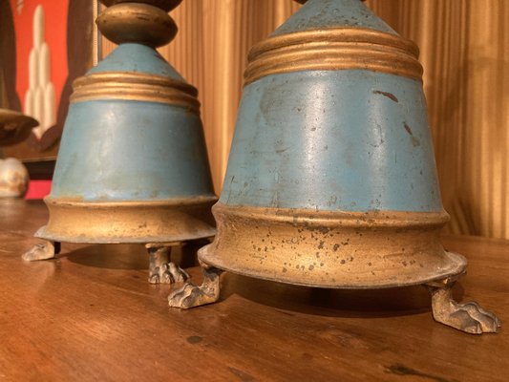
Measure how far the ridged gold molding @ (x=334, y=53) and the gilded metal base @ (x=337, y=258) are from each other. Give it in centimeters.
11 cm
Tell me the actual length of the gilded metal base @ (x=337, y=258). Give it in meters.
0.13 m
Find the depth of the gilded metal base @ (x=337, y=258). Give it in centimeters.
37 cm
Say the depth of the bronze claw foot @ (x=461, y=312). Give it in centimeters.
37 cm
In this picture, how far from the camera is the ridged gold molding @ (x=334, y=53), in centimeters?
39 cm
